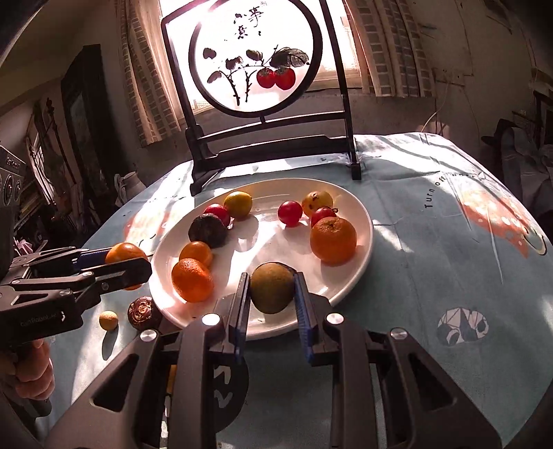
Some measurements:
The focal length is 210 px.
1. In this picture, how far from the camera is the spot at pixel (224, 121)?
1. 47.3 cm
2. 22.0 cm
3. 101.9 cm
3
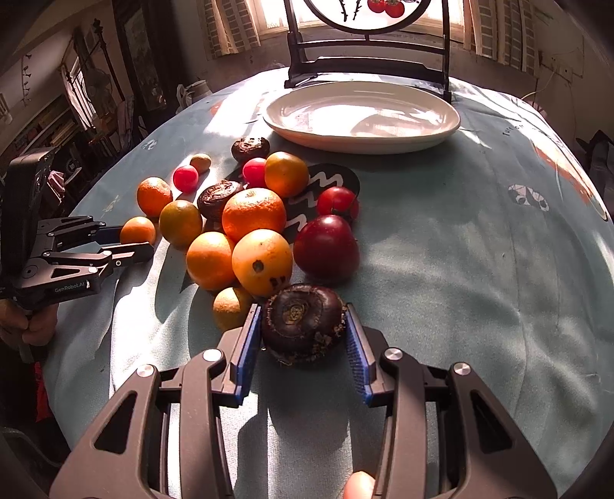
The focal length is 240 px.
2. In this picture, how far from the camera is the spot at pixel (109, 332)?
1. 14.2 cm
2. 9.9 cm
1
